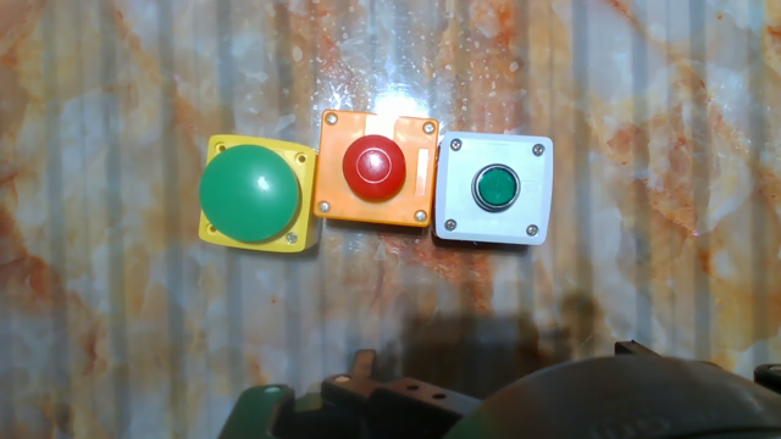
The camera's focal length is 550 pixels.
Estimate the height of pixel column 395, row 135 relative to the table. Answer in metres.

0.064 metres

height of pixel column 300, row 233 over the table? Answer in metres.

0.067 metres

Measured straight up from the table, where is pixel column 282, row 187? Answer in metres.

0.087 metres

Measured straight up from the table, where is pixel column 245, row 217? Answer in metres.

0.088 metres

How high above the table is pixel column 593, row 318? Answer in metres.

0.000 metres

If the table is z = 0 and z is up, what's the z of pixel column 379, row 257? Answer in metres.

0.000 metres

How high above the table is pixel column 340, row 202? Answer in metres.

0.065 metres

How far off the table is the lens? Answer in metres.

0.429 metres

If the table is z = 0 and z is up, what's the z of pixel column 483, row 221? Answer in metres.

0.076 metres

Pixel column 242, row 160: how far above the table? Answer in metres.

0.088 metres

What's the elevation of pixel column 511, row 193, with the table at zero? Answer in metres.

0.085 metres

